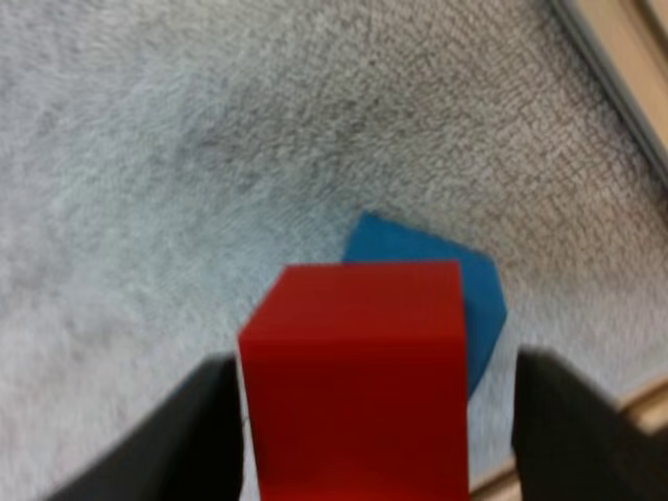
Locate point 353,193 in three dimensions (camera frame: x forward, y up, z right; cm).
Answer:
(18.2, 1.9, 0.3)

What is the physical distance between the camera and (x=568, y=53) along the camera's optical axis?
16.4 cm

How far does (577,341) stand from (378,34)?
0.107 meters

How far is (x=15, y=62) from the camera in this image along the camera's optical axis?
0.582 ft

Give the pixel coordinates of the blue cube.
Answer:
(476, 299)

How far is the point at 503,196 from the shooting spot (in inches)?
7.02

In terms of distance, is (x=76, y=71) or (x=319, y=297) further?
(x=76, y=71)

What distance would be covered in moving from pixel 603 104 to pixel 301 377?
11.5 centimetres

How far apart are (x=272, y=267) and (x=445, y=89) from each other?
0.236ft

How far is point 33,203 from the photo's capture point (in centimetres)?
19.3

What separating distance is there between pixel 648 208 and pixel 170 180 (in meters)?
0.135

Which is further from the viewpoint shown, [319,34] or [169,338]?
[169,338]

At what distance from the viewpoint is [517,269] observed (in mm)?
186

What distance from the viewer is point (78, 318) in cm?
20.9

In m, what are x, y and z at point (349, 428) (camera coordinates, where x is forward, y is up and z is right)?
(0.107, -0.028, 0.001)

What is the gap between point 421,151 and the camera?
17.6cm

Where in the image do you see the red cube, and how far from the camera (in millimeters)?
(355, 387), 104 millimeters

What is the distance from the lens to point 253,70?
0.566 ft

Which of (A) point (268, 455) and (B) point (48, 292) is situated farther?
(B) point (48, 292)
